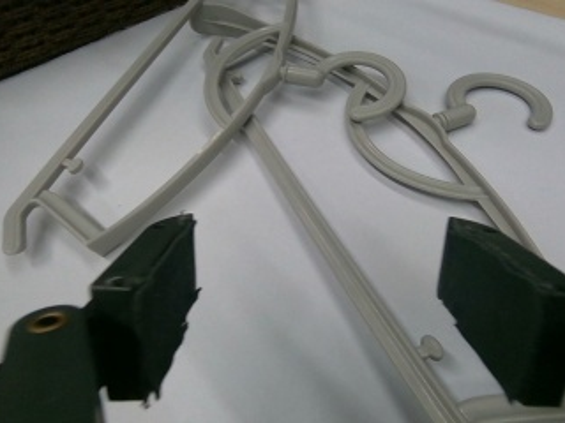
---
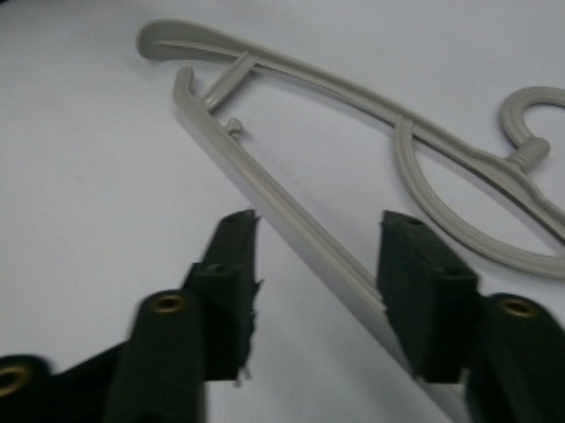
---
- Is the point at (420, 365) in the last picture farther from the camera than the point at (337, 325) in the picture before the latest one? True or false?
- false
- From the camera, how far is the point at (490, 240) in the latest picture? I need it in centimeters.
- 18.0 centimetres
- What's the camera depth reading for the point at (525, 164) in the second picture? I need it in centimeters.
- 19.8 centimetres
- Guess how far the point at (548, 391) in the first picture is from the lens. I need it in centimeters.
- 7.2 centimetres
